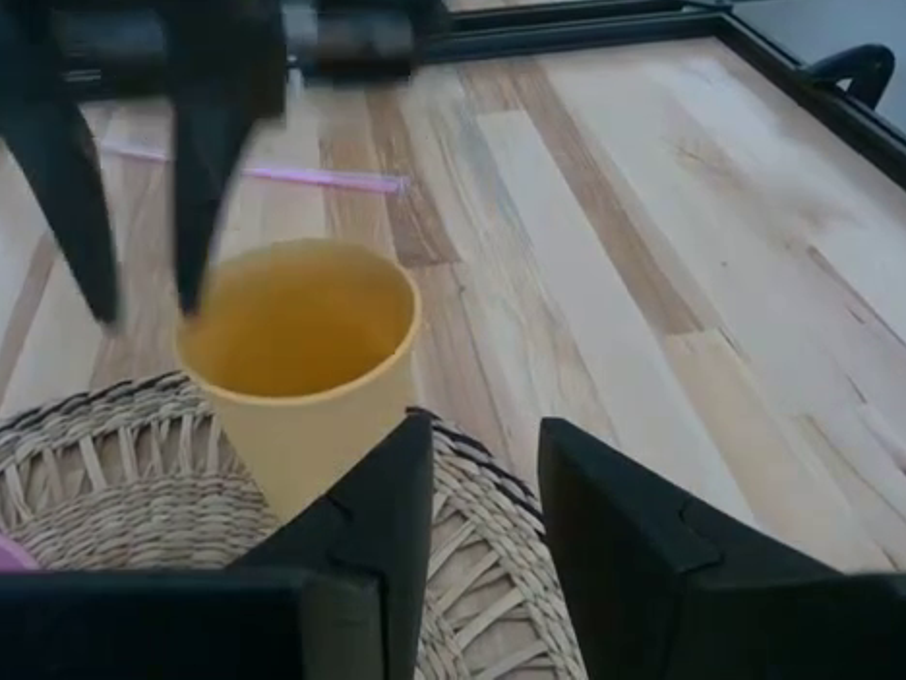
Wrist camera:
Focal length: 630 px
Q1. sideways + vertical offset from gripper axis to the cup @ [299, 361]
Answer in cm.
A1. Go 6.3 cm left and 4.1 cm down.

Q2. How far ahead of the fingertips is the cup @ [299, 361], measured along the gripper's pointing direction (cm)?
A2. Something like 13.3 cm.

